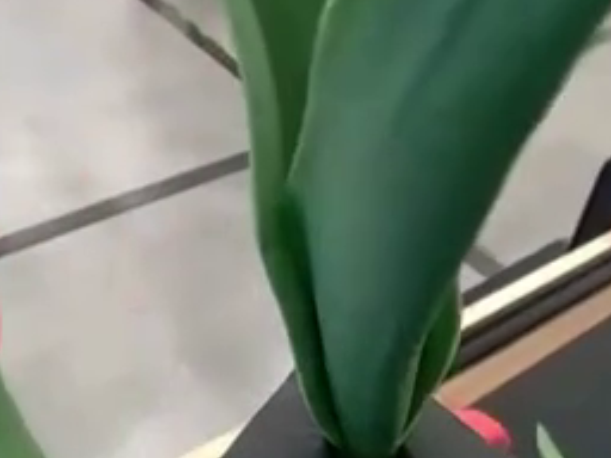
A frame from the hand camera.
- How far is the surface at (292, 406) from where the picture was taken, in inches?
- 3.5 inches
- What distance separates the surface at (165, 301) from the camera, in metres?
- 1.807 metres
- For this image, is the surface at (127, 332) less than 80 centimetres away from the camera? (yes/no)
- no
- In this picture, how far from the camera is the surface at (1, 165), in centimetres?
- 217.4 centimetres
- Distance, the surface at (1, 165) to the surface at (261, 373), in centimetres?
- 105.3 centimetres
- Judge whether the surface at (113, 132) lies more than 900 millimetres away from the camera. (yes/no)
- yes
